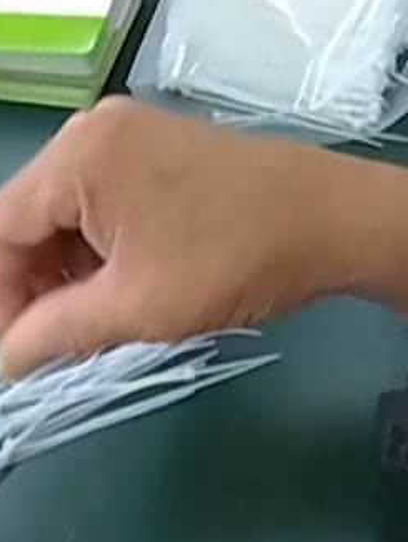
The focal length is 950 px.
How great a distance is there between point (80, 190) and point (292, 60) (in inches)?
9.14

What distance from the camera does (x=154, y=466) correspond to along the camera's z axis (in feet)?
1.315

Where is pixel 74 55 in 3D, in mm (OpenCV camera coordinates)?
(-69, -114, 499)

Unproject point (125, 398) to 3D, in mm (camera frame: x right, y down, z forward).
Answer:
(-32, 52, 410)

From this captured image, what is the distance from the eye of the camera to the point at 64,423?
405 millimetres

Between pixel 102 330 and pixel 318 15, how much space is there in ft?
0.891

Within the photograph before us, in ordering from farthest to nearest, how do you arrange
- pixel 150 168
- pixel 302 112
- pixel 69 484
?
pixel 302 112, pixel 69 484, pixel 150 168

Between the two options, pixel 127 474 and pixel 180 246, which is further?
pixel 127 474

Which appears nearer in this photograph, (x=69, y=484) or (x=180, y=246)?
(x=180, y=246)

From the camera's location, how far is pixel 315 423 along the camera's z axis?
41.7 centimetres

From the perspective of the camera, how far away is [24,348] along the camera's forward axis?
0.328 metres

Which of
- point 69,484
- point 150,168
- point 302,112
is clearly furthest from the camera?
point 302,112

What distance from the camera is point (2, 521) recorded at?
15.34 inches

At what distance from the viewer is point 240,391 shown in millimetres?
415

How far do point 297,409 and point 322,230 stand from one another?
14.2cm

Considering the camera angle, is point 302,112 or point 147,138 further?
point 302,112

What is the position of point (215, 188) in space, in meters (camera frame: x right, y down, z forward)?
(0.004, -0.026, 0.300)

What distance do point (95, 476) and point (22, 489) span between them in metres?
0.028

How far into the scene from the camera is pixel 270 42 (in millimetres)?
503

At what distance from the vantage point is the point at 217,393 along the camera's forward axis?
41.3 centimetres

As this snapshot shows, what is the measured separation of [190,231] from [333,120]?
21.2 cm

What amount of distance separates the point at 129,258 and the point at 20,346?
53mm

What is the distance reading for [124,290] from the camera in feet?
1.011
